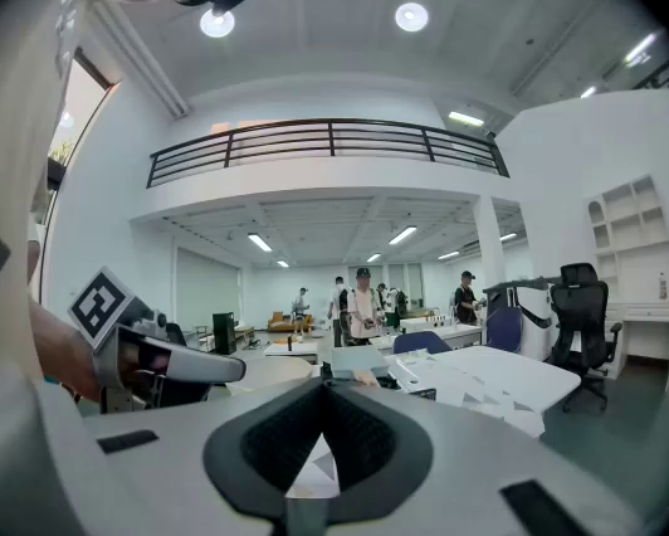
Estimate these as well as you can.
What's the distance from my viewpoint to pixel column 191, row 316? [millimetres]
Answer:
3449
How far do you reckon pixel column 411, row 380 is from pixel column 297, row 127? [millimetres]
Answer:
3245
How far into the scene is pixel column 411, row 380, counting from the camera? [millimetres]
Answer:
469
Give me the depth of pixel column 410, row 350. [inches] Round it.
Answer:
39
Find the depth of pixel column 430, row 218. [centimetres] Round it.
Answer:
371
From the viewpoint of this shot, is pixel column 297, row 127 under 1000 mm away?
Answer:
nope
